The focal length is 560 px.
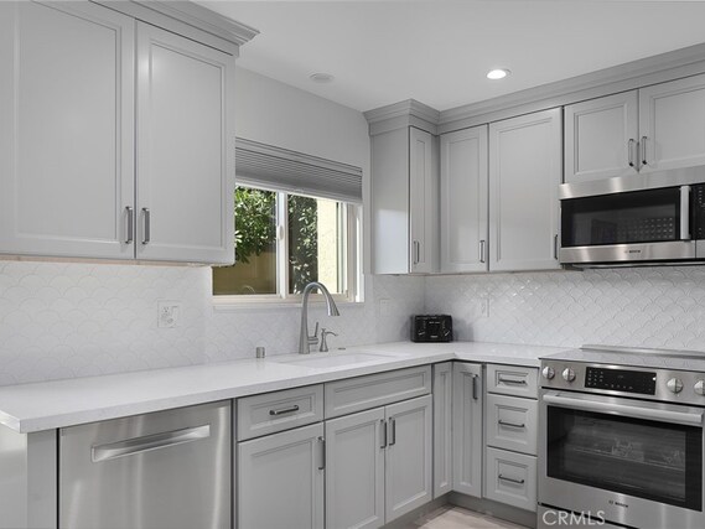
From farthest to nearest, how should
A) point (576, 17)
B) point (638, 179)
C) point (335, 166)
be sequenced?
point (335, 166)
point (638, 179)
point (576, 17)

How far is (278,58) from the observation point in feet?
9.27

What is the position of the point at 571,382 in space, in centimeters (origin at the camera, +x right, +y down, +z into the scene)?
(109, 58, 278)

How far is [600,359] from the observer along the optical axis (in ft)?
9.26

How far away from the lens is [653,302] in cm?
314

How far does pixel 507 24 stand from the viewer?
2.46m

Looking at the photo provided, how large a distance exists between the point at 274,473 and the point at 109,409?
765 mm

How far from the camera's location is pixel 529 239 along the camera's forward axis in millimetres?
3326

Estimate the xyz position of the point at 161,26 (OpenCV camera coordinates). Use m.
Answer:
(-0.76, -0.94, 2.23)

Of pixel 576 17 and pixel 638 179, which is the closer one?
pixel 576 17

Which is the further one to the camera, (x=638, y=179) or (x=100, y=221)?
(x=638, y=179)

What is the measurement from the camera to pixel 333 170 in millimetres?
3477

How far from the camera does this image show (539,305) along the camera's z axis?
3.58 m

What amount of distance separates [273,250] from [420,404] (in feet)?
3.90

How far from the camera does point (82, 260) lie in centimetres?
211

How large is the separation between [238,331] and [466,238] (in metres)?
1.59

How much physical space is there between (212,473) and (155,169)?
3.83 ft

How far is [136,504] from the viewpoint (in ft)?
5.87

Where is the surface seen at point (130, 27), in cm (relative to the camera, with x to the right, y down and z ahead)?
(-84, -90, 214)

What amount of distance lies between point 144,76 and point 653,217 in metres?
2.46

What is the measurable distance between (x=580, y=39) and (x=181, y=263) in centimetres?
208

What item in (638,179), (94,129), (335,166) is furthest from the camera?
(335,166)

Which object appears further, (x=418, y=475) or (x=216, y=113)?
(x=418, y=475)
